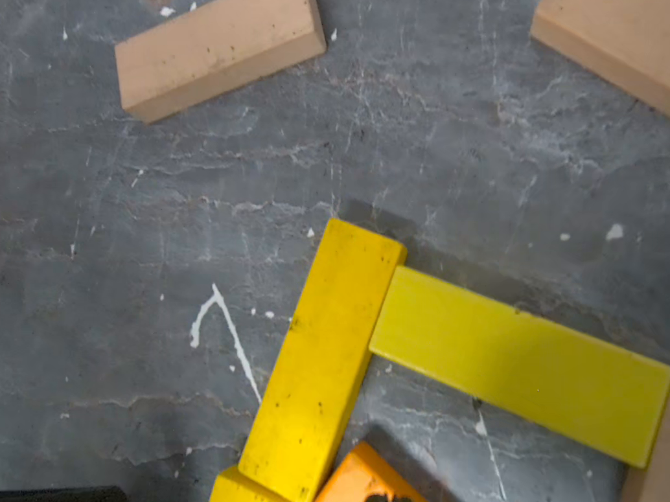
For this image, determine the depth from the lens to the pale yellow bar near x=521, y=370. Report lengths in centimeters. 13.7cm
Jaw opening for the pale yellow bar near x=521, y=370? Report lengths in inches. 1.2in
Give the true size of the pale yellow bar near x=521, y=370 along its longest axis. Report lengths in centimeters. 8.9cm
